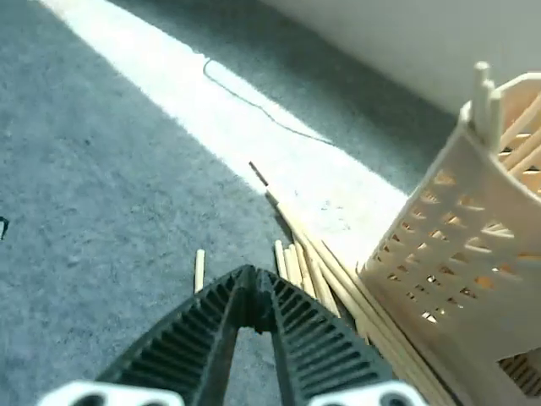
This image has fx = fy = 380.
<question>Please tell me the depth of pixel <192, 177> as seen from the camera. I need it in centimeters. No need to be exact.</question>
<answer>32 centimeters.</answer>
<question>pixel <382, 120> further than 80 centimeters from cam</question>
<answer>No.</answer>
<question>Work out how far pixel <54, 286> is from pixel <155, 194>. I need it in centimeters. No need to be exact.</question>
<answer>9 centimeters.</answer>
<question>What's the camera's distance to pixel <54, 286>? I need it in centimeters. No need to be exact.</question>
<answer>25 centimeters.</answer>
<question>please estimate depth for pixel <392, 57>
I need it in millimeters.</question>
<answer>421 millimeters.</answer>
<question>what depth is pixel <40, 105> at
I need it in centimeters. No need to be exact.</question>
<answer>34 centimeters.</answer>
